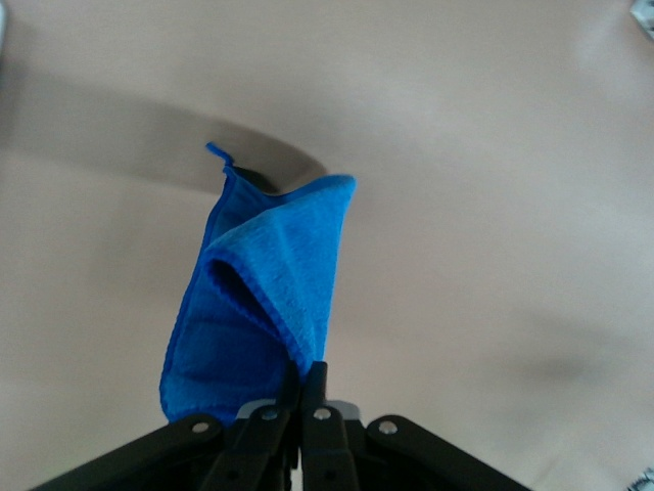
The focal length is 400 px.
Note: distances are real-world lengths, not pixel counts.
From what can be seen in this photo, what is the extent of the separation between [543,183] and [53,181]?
0.57 meters

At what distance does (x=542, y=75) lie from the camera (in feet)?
1.49

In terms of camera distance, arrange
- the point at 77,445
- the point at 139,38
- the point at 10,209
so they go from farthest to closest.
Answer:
the point at 77,445
the point at 10,209
the point at 139,38

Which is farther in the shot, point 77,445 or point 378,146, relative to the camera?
point 77,445

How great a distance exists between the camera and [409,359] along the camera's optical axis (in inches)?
24.48

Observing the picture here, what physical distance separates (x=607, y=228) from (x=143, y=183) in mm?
668

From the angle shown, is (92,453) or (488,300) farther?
(488,300)

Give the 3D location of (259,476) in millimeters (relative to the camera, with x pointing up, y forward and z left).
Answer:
(-49, 85, 15)

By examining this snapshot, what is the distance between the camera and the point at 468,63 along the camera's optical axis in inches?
16.47

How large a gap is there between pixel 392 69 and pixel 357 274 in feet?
0.79

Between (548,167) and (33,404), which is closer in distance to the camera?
(33,404)

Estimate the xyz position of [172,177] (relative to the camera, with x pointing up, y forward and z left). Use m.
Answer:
(0.069, 0.376, 0.150)

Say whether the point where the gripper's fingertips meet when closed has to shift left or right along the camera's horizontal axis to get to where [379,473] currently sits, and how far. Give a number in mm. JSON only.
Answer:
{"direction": "right", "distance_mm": 24}

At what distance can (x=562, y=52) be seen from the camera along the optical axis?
0.45 meters

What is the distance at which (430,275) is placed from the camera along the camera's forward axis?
0.55 meters

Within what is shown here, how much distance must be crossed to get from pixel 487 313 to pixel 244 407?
1.898ft

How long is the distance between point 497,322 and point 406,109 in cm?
40.4

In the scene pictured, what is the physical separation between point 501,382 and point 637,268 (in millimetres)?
318

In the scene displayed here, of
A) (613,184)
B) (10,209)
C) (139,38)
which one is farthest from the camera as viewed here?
(613,184)

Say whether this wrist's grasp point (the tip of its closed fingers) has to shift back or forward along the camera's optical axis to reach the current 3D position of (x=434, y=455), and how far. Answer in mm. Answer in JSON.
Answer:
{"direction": "back", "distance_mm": 67}

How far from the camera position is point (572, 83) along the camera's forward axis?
1.551 feet

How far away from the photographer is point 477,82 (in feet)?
1.42

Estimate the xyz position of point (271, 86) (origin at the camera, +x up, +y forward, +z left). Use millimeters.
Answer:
(151, 366, 55)

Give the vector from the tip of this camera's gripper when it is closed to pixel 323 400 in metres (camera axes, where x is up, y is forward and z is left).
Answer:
(0.013, -0.034, -0.008)

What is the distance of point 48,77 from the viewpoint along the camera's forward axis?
0.31 metres

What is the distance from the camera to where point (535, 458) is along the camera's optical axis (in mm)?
968

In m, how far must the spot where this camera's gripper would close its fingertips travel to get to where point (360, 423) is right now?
0.05
